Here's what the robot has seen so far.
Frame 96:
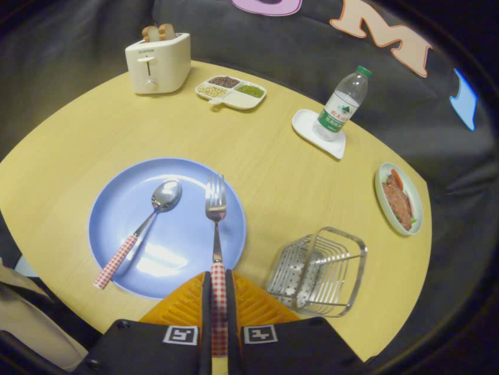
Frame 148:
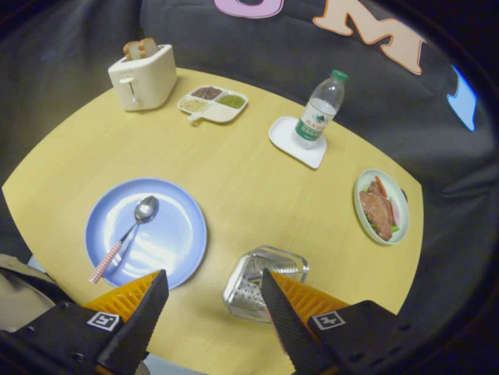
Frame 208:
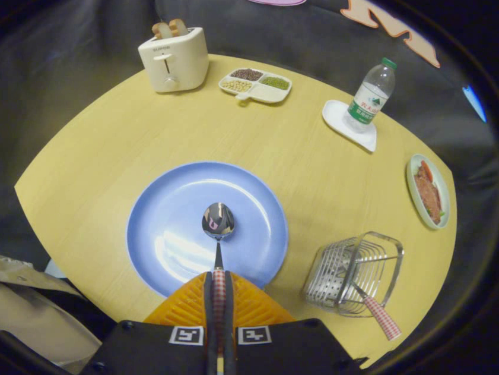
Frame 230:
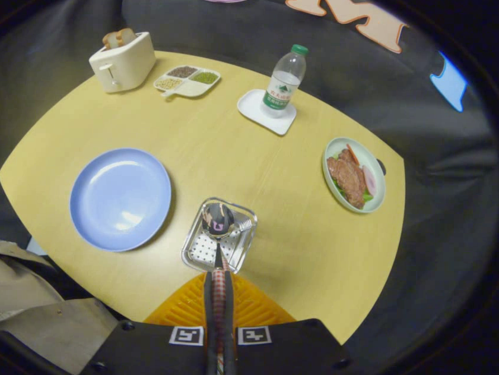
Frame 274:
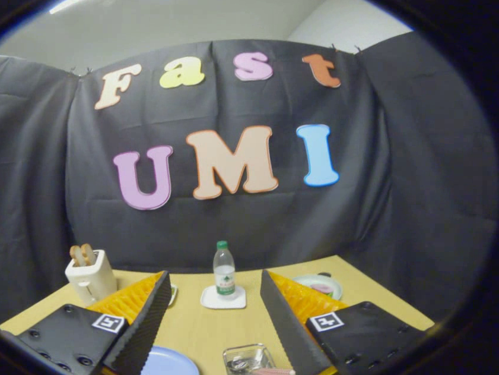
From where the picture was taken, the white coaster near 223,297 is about 19.1 in away.
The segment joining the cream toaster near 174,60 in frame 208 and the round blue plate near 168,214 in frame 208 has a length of 13.8 in.
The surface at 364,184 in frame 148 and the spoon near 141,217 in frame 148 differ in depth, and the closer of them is the spoon near 141,217 in frame 148.
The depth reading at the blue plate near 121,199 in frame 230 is 12.0 in.
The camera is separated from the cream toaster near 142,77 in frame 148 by 12.6 in.
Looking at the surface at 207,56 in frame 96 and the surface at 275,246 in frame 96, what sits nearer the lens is the surface at 275,246 in frame 96.
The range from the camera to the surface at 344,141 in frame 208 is 14.2 in.
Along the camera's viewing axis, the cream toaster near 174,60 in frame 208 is 11.6 in out.
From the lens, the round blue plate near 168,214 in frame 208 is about 9.9 in away.
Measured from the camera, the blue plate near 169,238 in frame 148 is 11.3 in away.
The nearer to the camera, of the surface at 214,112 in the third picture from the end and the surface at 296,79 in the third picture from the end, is the surface at 214,112 in the third picture from the end.
